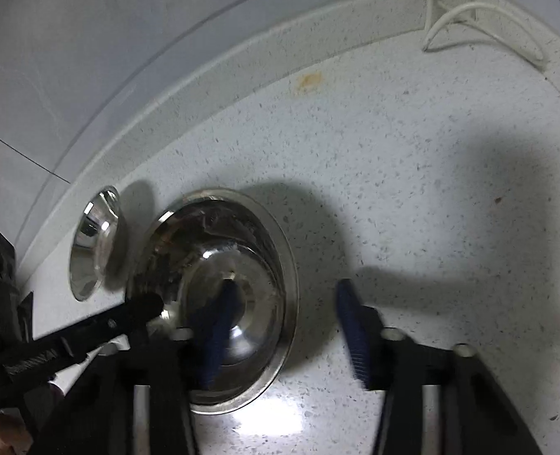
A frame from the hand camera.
What is the depth value of the surface at <113, 257> in centimeters? ~19.4 centimetres
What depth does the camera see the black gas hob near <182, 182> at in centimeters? not visible
Checking: how far is the small steel bowl near <95, 244> from my camera right now in centimeters? ~23.4 centimetres
How far is the surface at <143, 133> from me, looking through this camera in centimeters? ~22.4 centimetres
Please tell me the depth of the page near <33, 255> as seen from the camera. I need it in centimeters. not in view
